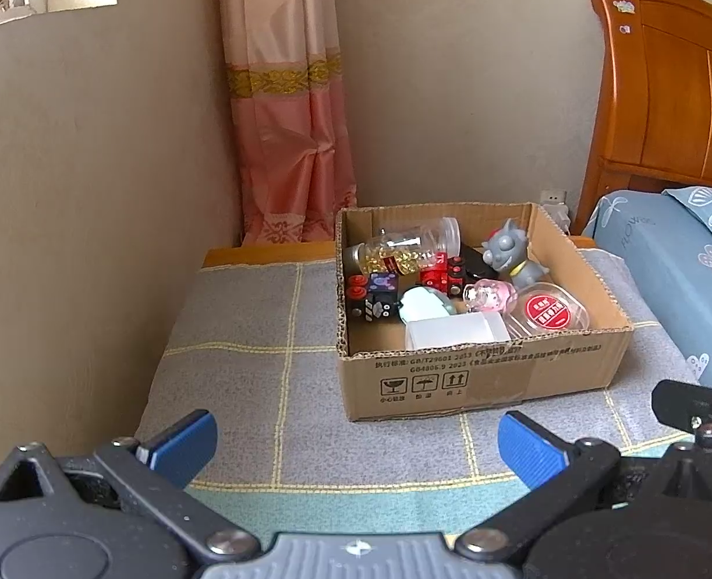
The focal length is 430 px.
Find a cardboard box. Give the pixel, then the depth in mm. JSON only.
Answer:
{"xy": [480, 381], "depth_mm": 329}

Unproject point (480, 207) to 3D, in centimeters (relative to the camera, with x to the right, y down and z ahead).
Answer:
(15.2, -10.2, 51.0)

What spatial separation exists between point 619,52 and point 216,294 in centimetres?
107.5

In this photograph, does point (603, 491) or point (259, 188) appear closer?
point (603, 491)

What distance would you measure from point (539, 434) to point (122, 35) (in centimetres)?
55.5

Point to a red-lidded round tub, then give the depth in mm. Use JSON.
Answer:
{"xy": [549, 311], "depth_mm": 370}

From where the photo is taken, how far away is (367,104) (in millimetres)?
1077

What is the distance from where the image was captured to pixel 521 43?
0.959 m

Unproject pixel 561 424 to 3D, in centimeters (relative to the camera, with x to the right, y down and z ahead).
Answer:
(17.9, 11.6, 33.6)

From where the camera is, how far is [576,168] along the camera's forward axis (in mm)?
1162

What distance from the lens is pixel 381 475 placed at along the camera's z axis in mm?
310

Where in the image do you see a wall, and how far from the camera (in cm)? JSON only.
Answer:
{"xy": [43, 223], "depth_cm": 30.6}

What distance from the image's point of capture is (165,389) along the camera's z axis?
37.6 centimetres

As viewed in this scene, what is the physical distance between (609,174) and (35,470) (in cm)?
122.4

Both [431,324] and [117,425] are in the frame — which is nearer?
[431,324]

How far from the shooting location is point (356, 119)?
43.34 inches

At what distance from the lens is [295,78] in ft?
2.381

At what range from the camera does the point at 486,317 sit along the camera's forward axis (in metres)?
0.363

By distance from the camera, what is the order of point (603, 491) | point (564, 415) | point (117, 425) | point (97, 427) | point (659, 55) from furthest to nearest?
point (659, 55), point (117, 425), point (97, 427), point (564, 415), point (603, 491)

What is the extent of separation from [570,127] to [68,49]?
1.211 metres
